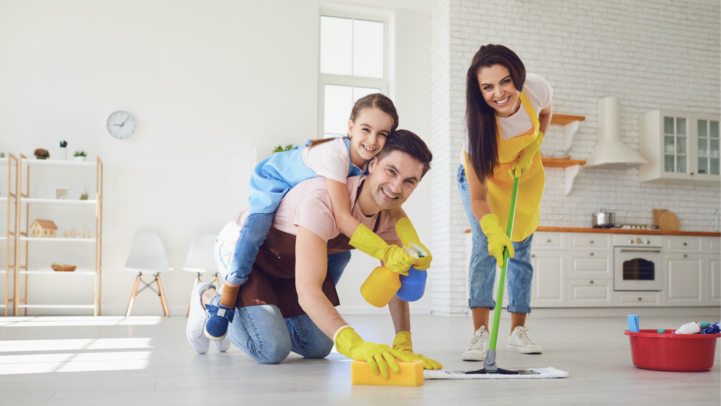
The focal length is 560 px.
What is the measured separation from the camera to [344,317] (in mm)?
4934

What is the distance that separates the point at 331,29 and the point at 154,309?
333cm

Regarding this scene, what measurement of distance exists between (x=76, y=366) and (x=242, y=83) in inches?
159

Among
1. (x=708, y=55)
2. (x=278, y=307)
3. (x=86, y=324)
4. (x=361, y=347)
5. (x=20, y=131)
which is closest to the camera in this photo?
(x=361, y=347)

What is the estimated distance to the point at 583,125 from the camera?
5.85m

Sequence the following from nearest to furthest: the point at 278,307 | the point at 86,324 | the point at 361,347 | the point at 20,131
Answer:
the point at 361,347 → the point at 278,307 → the point at 86,324 → the point at 20,131

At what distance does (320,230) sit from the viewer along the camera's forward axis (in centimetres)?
165

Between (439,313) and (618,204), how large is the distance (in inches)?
89.7

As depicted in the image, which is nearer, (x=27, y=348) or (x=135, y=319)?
(x=27, y=348)

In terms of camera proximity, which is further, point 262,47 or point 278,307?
point 262,47

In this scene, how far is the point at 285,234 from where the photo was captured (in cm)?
206

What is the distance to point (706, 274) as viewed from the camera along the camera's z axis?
5621 mm

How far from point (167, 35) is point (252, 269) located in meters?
4.02

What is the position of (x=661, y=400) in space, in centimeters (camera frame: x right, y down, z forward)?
(74, 48, 138)

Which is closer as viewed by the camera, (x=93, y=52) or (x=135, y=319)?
(x=135, y=319)

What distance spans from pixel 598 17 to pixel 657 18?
0.78 meters

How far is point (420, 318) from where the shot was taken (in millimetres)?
4941

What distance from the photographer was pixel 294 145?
5.49m

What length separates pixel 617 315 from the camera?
210 inches

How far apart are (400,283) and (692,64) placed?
616cm

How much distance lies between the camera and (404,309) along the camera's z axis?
1.96 meters

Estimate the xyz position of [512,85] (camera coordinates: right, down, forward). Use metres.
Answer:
(0.55, -0.43, 2.04)

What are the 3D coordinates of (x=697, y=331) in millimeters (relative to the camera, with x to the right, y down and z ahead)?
(1110, 422, 1844)
